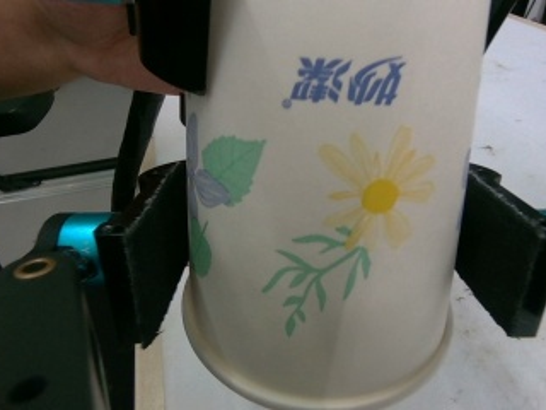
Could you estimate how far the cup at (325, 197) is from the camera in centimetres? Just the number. 6.9
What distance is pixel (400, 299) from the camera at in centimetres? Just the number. 7.7
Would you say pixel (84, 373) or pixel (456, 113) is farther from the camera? pixel (456, 113)
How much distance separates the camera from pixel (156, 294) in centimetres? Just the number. 8.2
